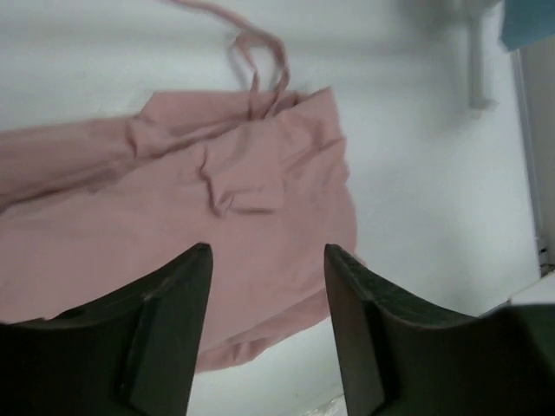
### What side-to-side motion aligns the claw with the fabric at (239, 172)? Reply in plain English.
With respect to the gripper tips, the lateral displacement of the fabric at (239, 172) is 0.032 m to the left.

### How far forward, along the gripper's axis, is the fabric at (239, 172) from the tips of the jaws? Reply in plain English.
The approach depth from the fingertips to the fabric at (239, 172) is about 0.151 m.

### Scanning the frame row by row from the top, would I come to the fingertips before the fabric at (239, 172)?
No.

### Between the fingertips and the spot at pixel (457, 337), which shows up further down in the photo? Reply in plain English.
In the photo, the spot at pixel (457, 337) appears further down.

